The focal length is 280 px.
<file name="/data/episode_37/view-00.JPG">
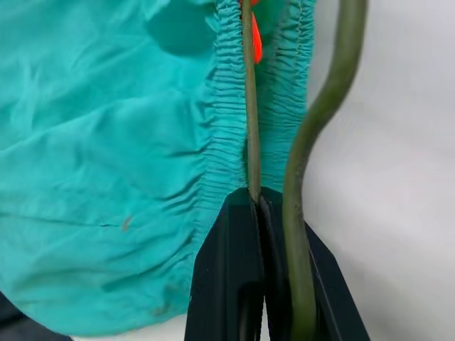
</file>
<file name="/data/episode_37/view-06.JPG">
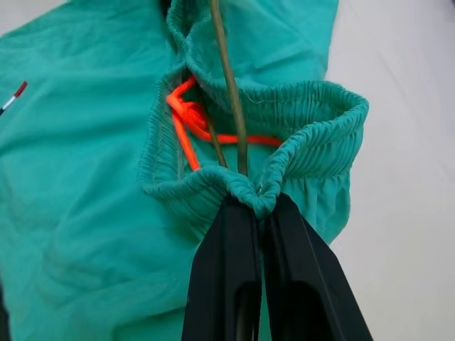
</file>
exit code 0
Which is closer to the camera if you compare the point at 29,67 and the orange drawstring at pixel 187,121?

The orange drawstring at pixel 187,121.

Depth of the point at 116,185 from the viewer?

162 millimetres.

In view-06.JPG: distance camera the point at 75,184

162 millimetres.

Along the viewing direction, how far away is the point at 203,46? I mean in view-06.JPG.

178 millimetres.

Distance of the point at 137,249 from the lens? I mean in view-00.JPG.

121 millimetres.

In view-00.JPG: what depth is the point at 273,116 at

106 millimetres.

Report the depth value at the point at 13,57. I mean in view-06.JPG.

205 millimetres.

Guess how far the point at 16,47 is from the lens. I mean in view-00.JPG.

166 millimetres.

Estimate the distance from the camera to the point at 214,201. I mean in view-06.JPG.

102 millimetres.

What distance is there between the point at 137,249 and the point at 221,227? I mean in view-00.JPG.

63 millimetres.

